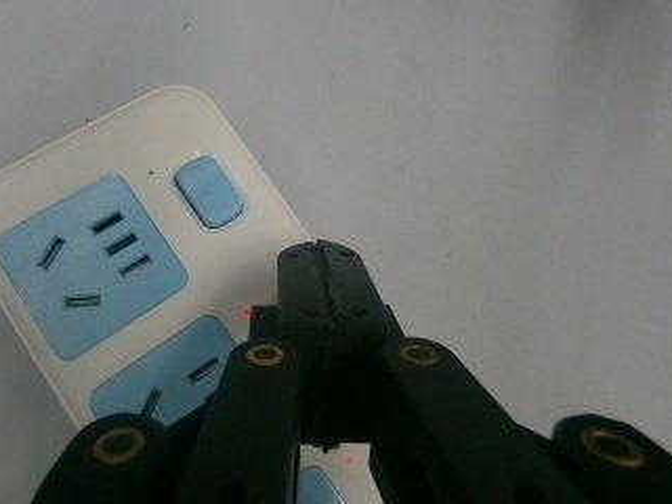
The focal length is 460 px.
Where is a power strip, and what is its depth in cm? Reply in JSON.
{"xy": [129, 229], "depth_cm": 11.1}
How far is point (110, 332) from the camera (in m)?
0.105
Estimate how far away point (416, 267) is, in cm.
15.1
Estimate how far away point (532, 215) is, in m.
0.162
